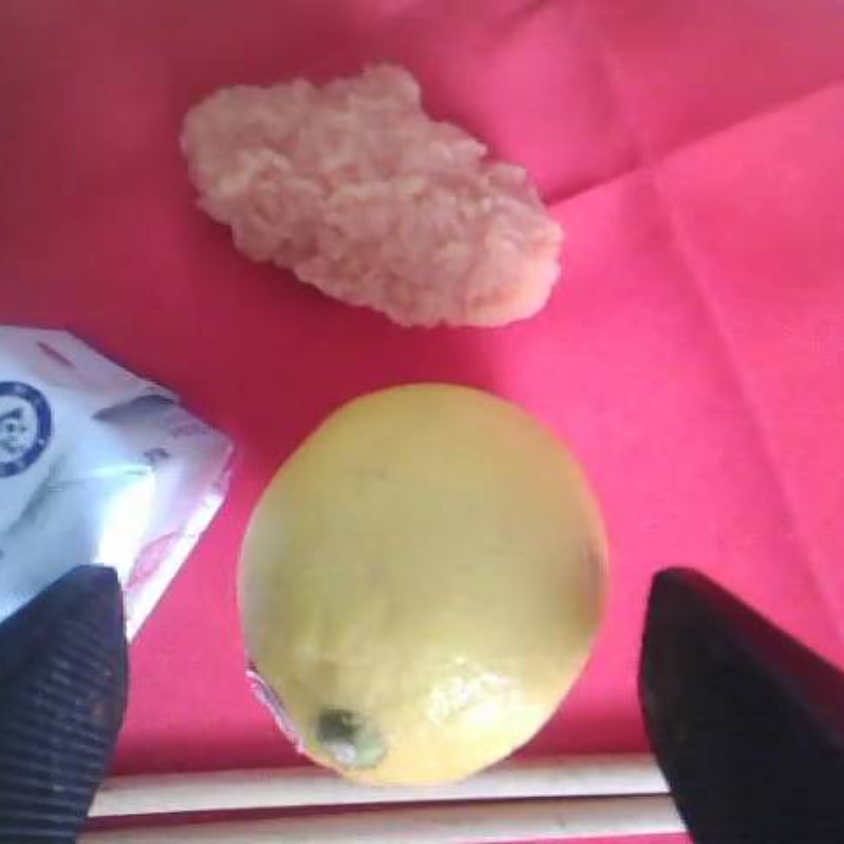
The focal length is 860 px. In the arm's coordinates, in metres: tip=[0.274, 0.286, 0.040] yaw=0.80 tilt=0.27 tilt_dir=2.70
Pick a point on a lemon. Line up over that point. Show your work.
Lemon: at (419, 581)
Where the gripper would land: (392, 631)
Gap right in the image: about 0.004 m
Gap up in the image: about 0.010 m
Image right, in the arm's axes = (cos(yaw), sin(yaw)) = (cos(0.80), sin(0.80)) = (0.697, 0.717)
Image up, in the arm's axes = (-sin(yaw), cos(yaw)) = (-0.717, 0.697)
Move = gap right * image right + gap up * image up = 0.004 * (0.697, 0.717) + 0.010 * (-0.717, 0.697) = (-0.004, 0.010) m
Target = tip + move = (0.274, 0.286) + (-0.004, 0.010) = (0.270, 0.296) m
Distance to move = sqrt((-0.004)^2 + 0.010^2) = 0.011 m
Already lined up (within 0.02 m)? 0.011 < 0.02, so yes
